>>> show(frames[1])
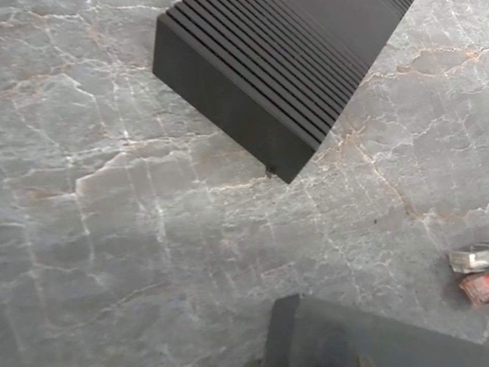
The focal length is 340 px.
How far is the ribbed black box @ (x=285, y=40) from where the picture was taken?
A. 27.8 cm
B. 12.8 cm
B
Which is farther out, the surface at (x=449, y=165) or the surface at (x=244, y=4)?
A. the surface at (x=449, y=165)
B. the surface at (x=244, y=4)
A
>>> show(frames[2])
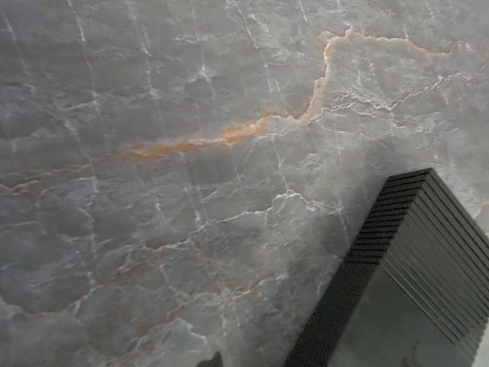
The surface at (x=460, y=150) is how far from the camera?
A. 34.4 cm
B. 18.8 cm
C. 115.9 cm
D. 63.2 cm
B
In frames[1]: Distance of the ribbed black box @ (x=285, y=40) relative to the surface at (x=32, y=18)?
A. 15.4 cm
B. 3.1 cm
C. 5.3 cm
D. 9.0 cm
D
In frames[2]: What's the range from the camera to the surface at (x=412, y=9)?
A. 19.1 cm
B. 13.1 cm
A
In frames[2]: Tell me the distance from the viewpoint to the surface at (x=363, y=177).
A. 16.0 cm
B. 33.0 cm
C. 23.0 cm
A
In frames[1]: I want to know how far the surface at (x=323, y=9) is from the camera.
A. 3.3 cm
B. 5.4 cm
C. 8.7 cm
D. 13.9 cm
D
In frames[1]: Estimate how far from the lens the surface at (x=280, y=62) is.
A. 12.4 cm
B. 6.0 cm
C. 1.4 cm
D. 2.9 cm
A
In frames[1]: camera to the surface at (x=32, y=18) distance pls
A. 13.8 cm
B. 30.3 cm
A
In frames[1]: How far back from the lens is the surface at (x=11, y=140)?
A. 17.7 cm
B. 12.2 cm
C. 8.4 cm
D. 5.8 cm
B
